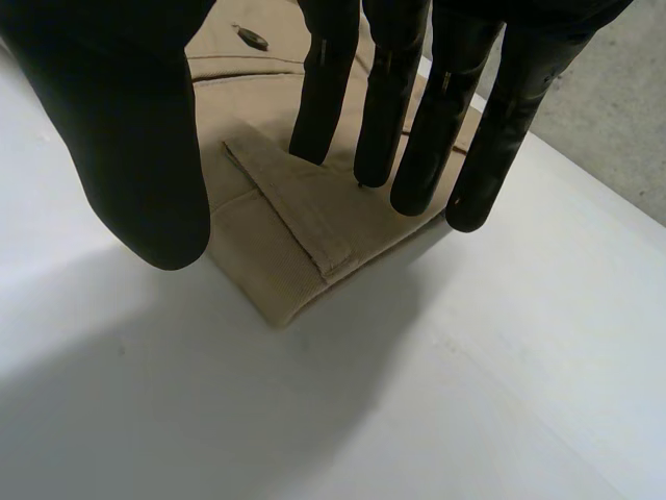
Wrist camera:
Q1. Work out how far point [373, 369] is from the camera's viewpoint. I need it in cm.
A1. 13.5 cm.

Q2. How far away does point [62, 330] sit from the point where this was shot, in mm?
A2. 103 mm.

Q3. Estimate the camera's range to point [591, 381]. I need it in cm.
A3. 18.3 cm.

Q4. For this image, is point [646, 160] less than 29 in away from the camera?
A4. Yep.

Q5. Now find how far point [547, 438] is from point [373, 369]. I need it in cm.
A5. 7.1 cm.

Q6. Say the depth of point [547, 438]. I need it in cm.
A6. 14.6 cm.

